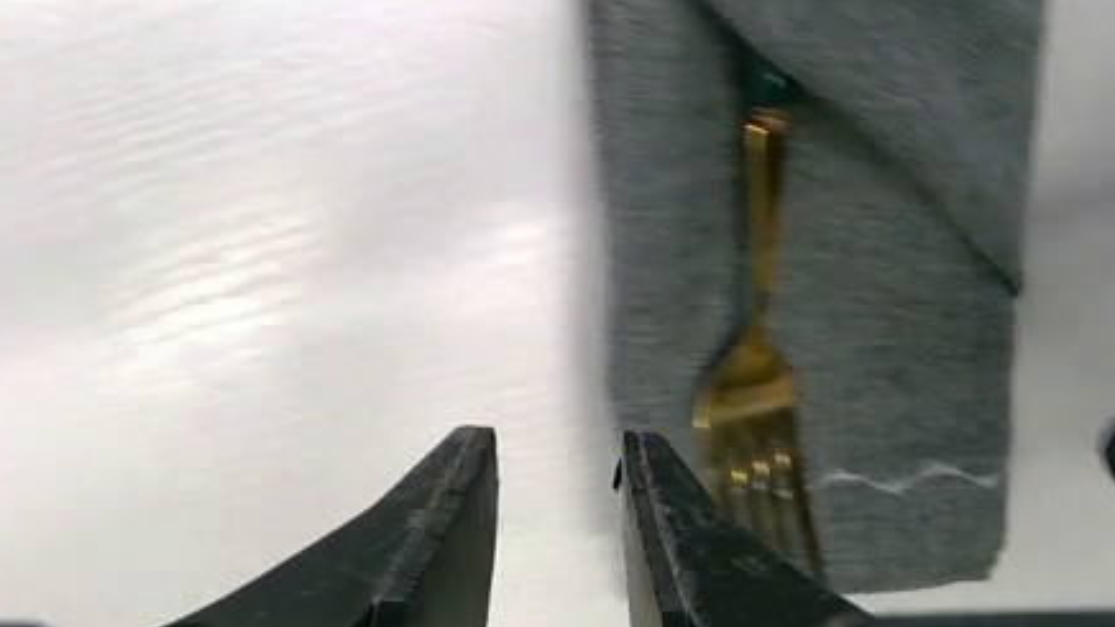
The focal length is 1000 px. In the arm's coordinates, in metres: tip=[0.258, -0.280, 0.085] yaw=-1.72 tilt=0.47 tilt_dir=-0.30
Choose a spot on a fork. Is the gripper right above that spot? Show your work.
Fork: pixel (745, 415)
Going straight down, the gripper lands at: (541, 273)
Offset right in the image: about 0.043 m
Offset up in the image: about -0.029 m
Image right, in the arm's axes = (cos(yaw), sin(yaw)) = (cos(-1.72), sin(-1.72)) = (-0.149, -0.989)
Image up, in the arm's axes = (-sin(yaw), cos(yaw)) = (0.989, -0.149)
Move = offset right * image right + offset up * image up = 0.043 * (-0.149, -0.989) + (-0.029) * (0.989, -0.149) = (-0.035, -0.038) m
New position = tip + move = (0.258, -0.280) + (-0.035, -0.038) = (0.223, -0.318) m
Distance to move = sqrt((-0.035)^2 + (-0.038)^2) = 0.052 m
Lined up (within 0.02 m)? 0.052 >= 0.02, so no
